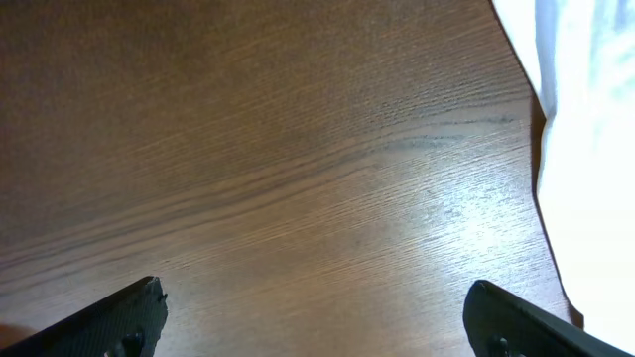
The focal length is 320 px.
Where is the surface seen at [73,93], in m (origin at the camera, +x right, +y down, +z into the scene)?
(-0.153, -0.053, 0.202)

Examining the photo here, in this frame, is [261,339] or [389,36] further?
[261,339]

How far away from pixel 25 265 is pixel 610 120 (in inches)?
17.24

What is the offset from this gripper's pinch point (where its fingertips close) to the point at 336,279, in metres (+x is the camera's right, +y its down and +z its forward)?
(0.018, 0.048, 0.166)

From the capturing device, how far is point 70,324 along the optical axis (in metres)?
0.064

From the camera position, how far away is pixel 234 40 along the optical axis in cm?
19.5

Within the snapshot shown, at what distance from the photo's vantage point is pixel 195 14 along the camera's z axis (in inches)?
7.44

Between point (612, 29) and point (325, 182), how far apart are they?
0.654ft

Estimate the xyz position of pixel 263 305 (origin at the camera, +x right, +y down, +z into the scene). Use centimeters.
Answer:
(-4.3, 10.7, 26.8)

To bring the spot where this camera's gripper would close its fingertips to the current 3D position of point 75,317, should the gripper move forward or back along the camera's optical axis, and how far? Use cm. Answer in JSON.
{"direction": "back", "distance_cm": 2.8}

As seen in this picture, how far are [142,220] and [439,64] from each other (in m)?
0.233

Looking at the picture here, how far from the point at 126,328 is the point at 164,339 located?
24.3 cm

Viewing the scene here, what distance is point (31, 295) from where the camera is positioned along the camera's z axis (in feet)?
0.841

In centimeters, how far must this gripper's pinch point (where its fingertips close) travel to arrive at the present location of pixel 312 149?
13.7

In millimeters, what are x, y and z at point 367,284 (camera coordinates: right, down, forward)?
(43, 88, 264)

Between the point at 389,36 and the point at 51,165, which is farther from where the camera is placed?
the point at 51,165

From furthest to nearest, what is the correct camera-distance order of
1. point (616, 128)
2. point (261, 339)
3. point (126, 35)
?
point (261, 339) → point (616, 128) → point (126, 35)

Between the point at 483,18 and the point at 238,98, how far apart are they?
0.160m

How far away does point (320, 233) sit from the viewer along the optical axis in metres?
0.245

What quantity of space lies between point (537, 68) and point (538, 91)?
0.015 metres

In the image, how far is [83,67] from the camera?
0.647 feet

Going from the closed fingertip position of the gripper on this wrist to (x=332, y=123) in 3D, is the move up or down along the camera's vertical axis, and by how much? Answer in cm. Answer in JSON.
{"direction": "up", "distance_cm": 7.1}

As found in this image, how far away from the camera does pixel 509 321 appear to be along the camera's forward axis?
0.245ft

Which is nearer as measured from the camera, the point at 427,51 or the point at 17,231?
the point at 427,51

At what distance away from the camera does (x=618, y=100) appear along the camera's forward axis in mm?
211

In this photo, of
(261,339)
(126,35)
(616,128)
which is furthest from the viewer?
(261,339)

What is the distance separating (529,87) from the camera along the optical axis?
0.211 m
